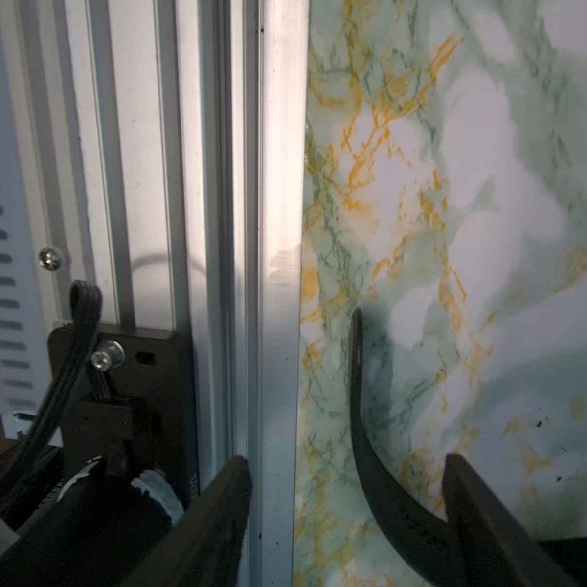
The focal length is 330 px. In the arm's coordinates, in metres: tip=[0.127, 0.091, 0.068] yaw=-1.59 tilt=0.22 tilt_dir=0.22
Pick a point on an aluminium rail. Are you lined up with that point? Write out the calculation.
Aluminium rail: pixel (206, 203)
Spot straight below the gripper: (343, 373)
Gap right in the picture ≈ -0.060 m
Gap up in the picture ≈ 0.070 m
Picture right, in the arm's axes = (cos(yaw), sin(yaw)) = (cos(-1.59), sin(-1.59)) = (-0.019, -1.000)
Picture up, in the arm's axes = (-sin(yaw), cos(yaw)) = (1.000, -0.019)
Move = gap right × picture right + gap up × picture up = -0.060 × (-0.019, -1.000) + 0.070 × (1.000, -0.019) = (0.071, 0.059) m
New position = tip + move = (0.127, 0.091) + (0.071, 0.059) = (0.198, 0.150) m
Distance to move = √(0.071² + 0.059²) = 0.092 m
Lined up (within 0.02 m)? 0.092 ≥ 0.02, so no
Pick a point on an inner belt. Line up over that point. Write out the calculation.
Inner belt: pixel (356, 406)
Spot straight below the gripper: (343, 373)
Gap right in the picture ≈ 0.006 m
Gap up in the picture ≈ -0.013 m
Picture right, in the arm's axes = (cos(yaw), sin(yaw)) = (cos(-1.59), sin(-1.59)) = (-0.019, -1.000)
Picture up, in the arm's axes = (-sin(yaw), cos(yaw)) = (1.000, -0.019)
Move = gap right × picture right + gap up × picture up = 0.006 × (-0.019, -1.000) + (-0.013) × (1.000, -0.019) = (-0.013, -0.006) m
New position = tip + move = (0.127, 0.091) + (-0.013, -0.006) = (0.114, 0.085) m
Distance to move = √((-0.013)² + (-0.006)²) = 0.014 m
Lined up before moving (within 0.02 m)? 0.014 < 0.02, so yes
